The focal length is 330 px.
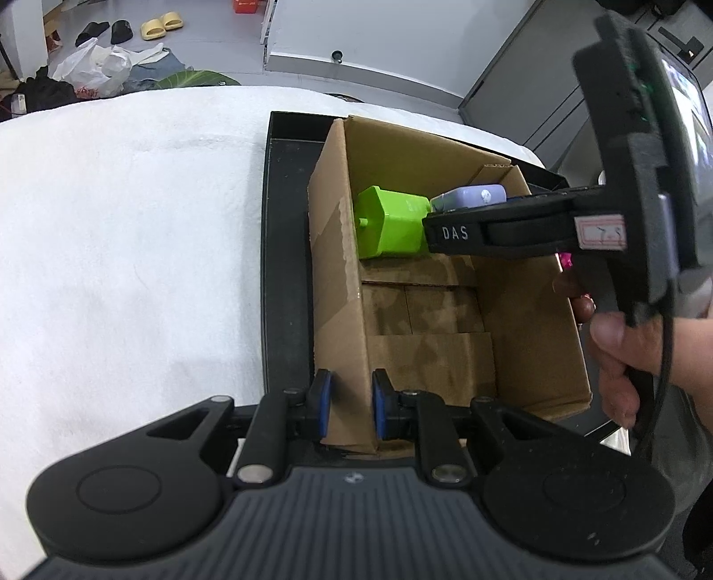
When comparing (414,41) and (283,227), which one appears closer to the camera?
(283,227)

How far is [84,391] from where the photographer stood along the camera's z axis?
16.3cm

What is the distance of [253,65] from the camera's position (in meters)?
1.080

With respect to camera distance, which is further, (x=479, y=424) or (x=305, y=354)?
(x=305, y=354)

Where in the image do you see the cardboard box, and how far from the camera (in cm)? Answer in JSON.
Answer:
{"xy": [530, 339], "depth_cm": 22.1}

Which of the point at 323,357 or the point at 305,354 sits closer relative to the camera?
the point at 323,357

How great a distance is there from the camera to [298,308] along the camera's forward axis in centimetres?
24.0

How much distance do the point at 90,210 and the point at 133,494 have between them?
274mm

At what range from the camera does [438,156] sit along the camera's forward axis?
0.233 m

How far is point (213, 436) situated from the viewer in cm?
7.3

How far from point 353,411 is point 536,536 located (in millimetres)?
105

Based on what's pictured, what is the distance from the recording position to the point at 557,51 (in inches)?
31.60

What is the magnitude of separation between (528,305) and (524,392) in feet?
0.218

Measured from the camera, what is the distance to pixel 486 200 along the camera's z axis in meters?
0.193

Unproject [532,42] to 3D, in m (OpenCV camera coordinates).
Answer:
(0.732, -1.048, 0.899)

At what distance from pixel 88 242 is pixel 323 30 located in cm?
127.2

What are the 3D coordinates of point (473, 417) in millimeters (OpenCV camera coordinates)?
(35, 35, 89)

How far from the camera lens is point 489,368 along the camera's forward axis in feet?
0.844
